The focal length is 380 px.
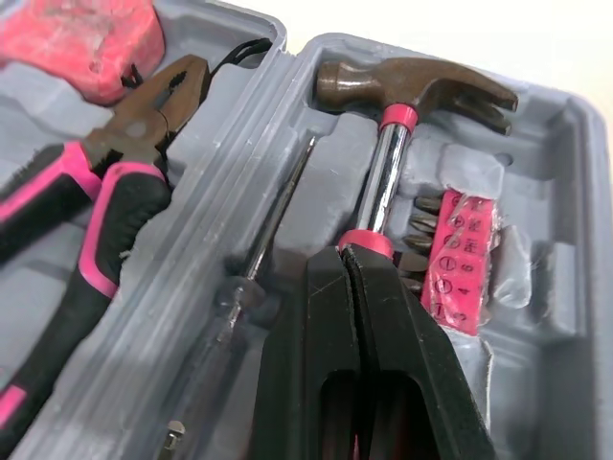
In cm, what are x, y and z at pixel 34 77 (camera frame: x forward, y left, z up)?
(14.3, 10.4, 5.8)

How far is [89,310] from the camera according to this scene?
0.101 metres

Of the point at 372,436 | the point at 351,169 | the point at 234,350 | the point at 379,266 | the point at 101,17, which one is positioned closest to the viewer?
the point at 372,436

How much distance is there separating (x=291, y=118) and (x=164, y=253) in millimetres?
68

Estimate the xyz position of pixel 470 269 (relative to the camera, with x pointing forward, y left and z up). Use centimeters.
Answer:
(11.2, -4.9, -1.2)

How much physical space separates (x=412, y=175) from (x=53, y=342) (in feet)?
0.385

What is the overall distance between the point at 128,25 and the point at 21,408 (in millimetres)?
143

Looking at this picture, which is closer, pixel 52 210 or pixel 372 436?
pixel 372 436

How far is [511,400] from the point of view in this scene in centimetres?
10.3

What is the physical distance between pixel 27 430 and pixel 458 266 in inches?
4.69

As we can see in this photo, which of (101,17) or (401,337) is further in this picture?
(101,17)

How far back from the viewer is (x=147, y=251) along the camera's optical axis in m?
0.109

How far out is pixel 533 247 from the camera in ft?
0.411

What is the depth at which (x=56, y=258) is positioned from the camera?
0.376ft

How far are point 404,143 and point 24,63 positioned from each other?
14.8cm

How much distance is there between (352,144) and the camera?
136 millimetres

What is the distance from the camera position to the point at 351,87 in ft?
0.495

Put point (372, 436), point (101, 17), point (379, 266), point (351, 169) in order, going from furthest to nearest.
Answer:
point (101, 17), point (351, 169), point (379, 266), point (372, 436)

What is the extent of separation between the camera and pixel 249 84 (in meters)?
0.144

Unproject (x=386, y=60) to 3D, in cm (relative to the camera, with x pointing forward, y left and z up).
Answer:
(15.3, -3.2, 6.9)

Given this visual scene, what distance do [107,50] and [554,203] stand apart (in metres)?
0.180

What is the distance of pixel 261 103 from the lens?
0.140 meters

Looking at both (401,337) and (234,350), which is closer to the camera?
(401,337)
